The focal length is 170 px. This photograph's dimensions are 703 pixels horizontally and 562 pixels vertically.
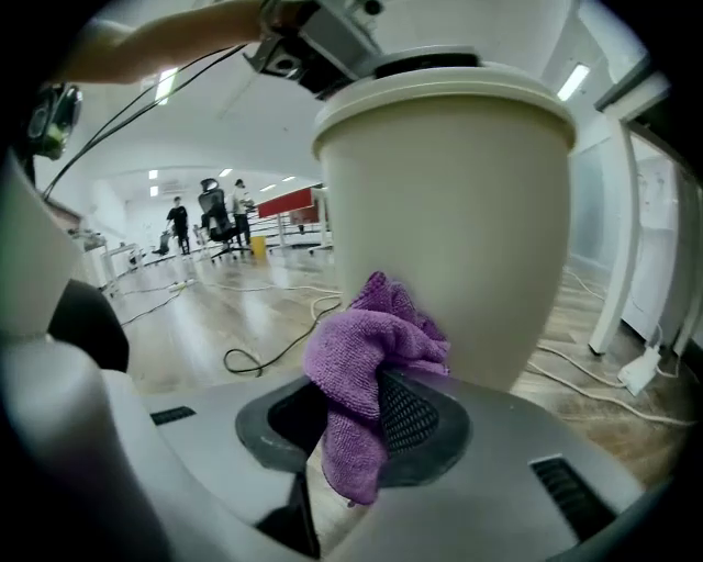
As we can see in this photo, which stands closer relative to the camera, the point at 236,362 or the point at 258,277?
the point at 236,362

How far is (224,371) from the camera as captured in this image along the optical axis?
1.047ft

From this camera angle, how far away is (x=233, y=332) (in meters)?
0.479

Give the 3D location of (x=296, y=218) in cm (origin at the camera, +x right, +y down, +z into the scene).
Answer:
(-95.2, -105.7, 251.2)

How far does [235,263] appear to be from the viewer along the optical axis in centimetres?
172.5

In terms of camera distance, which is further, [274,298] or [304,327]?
[274,298]

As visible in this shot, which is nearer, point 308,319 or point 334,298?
point 308,319

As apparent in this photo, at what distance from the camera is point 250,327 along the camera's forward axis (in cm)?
51.0

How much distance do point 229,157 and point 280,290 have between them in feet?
15.135

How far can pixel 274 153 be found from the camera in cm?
347.8

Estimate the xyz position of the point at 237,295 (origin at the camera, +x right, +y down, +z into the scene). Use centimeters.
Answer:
(-62.9, 6.4, 78.6)

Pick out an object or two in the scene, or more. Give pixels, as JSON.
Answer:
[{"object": "purple cloth", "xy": [369, 352]}, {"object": "bin", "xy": [462, 221]}]

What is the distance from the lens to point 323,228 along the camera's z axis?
82.23 inches

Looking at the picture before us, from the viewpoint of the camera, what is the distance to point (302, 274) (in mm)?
1108

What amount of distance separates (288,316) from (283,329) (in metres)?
0.087

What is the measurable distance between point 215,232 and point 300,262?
1574 millimetres

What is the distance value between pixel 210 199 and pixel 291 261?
1.662m

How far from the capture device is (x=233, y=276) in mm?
1188
